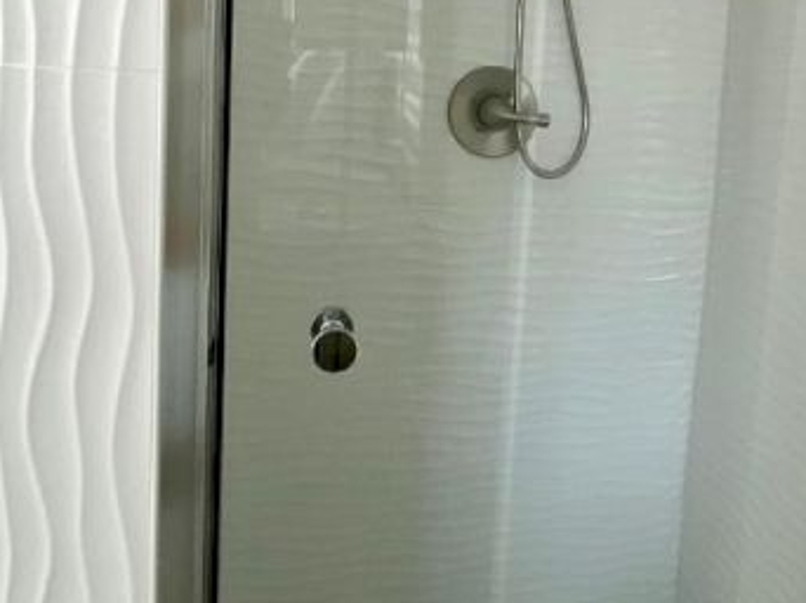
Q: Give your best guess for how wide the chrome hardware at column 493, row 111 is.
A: 0.5 ft
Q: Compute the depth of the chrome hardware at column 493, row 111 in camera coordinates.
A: 10.0 ft
